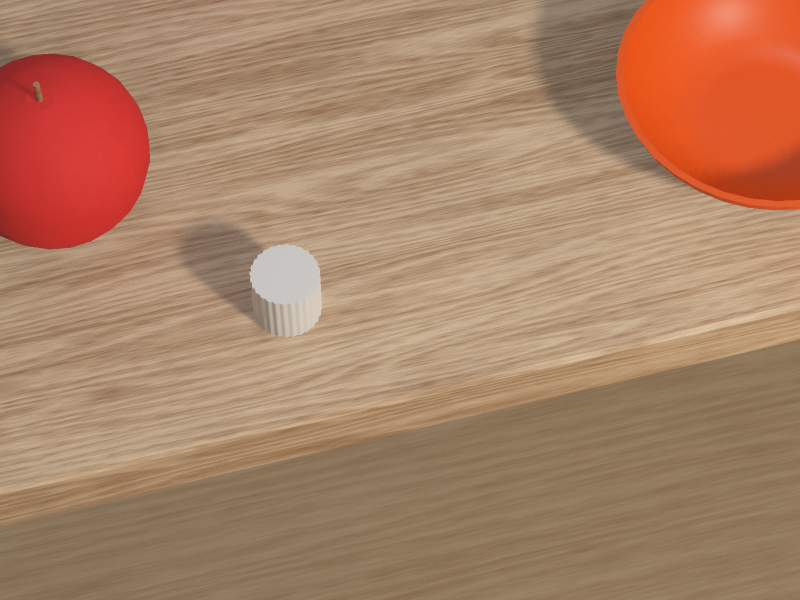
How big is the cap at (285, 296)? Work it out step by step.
Physical size ≈ 3.7 cm
Endpoints: (283, 245), (288, 336)
Size in pixels = √((288 - 283)² + (336 - 245)²) = 91 px
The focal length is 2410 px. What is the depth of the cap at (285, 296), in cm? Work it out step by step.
Depth = focal length · physical size / size in pixels = 2410 · 3.7 / 91 = 98.0 cm
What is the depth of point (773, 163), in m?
1.00
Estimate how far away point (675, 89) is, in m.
1.01
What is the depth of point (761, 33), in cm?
102.6
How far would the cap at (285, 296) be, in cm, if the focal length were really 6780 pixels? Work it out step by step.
Depth = focal length · physical size / size in pixels = 6780 · 3.7 / 91 = 275.7 cm
